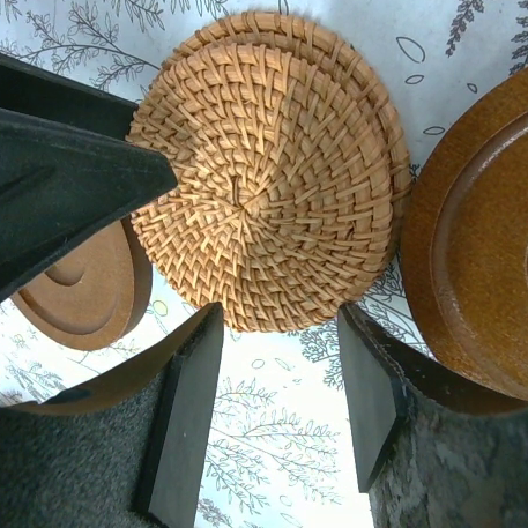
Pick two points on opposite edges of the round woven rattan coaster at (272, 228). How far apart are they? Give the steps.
Actual size: about 9.3 cm
Edge pixels: (254, 46), (269, 331)
Size in the image = sqrt((269 - 254)^2 + (331 - 46)^2) = 285 px
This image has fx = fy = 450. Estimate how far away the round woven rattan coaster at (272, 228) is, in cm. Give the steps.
Distance from the camera = focal length * actual size / size in the image = 450 * 9.3 / 285 = 14.7 cm
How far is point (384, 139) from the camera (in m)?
0.130
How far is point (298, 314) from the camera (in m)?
0.155
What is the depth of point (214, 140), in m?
0.147
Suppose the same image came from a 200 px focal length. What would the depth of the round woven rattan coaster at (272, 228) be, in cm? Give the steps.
Distance from the camera = focal length * actual size / size in the image = 200 * 9.3 / 285 = 6.5 cm
